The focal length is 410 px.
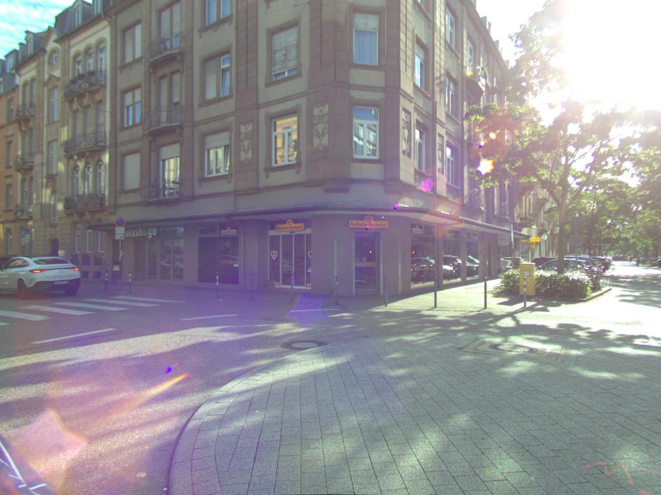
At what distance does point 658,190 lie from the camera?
111 ft

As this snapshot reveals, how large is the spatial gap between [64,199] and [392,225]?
900 inches

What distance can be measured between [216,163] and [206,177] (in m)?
0.80

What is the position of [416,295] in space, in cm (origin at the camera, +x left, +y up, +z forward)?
(-324, -175, 1550)

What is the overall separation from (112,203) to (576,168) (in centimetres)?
2395

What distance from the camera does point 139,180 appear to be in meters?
22.8

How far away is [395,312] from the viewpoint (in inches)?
456

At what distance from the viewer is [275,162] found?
57.1ft

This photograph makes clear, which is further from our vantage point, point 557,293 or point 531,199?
point 531,199

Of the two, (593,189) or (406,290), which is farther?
(593,189)

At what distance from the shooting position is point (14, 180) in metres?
32.0

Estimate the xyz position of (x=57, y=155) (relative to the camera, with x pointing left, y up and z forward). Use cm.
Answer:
(1874, 616, 2834)

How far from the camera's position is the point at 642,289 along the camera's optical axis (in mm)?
20606

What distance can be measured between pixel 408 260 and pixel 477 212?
1094 centimetres

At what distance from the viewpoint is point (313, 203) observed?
52.0 ft

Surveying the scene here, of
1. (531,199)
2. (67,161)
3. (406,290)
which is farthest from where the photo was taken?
(531,199)

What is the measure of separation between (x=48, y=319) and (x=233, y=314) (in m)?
4.49

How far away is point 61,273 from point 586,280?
1998cm

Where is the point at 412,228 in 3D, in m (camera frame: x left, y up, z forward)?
(-3.25, 0.74, 16.36)

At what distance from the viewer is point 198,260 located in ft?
63.3

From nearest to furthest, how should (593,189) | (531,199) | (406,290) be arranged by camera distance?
(406,290) < (593,189) < (531,199)

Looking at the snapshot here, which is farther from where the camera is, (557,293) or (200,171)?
(200,171)

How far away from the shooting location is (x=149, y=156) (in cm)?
2183
